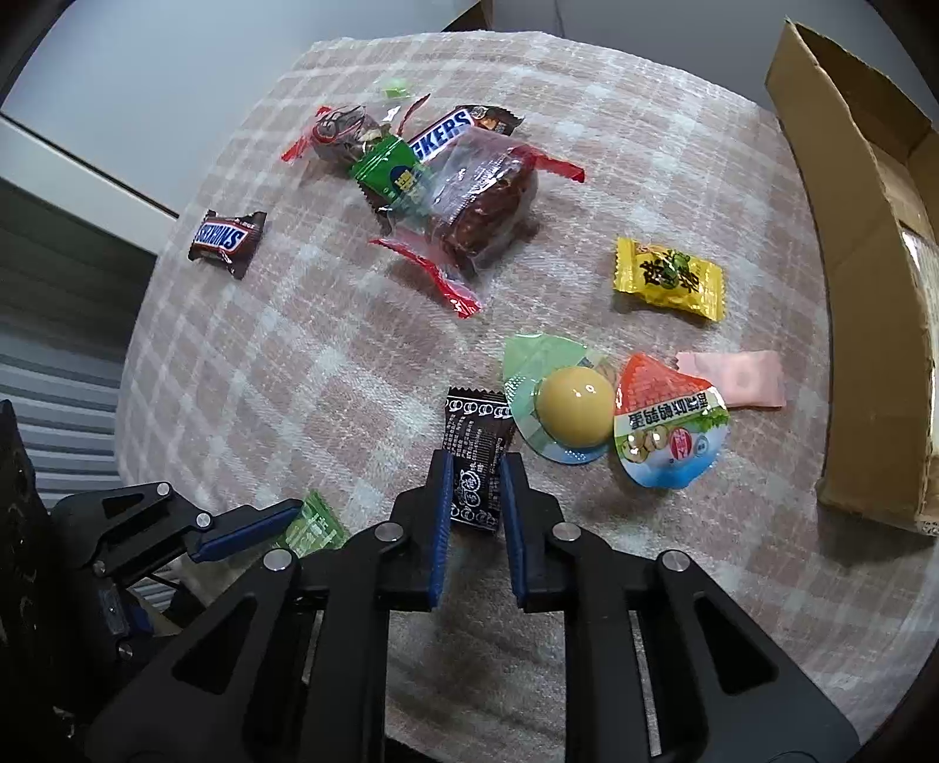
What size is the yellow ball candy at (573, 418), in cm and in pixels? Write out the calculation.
Physical size ≈ 2.7 cm
Edges: (572, 447), (576, 366)
Size in the image = √((576 - 572)² + (447 - 366)²) = 81 px
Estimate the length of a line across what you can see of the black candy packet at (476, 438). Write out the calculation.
Physical size ≈ 4.9 cm
Edges: (468, 524), (482, 390)
Size in the image = √((482 - 468)² + (524 - 390)²) = 135 px
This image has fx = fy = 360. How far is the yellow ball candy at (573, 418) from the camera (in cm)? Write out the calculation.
Depth = focal length · physical size / size in the image = 360 · 2.7 / 81 = 12.0 cm
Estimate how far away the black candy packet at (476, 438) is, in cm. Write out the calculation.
Depth = focal length · physical size / size in the image = 360 · 4.9 / 135 = 13.1 cm
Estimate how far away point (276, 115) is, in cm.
21.1
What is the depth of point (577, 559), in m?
0.07
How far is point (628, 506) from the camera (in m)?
0.12
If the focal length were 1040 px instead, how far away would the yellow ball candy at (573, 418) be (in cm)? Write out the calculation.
Depth = focal length · physical size / size in the image = 1040 · 2.7 / 81 = 34.7 cm
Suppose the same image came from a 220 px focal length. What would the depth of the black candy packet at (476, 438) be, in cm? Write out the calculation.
Depth = focal length · physical size / size in the image = 220 · 4.9 / 135 = 8.0 cm
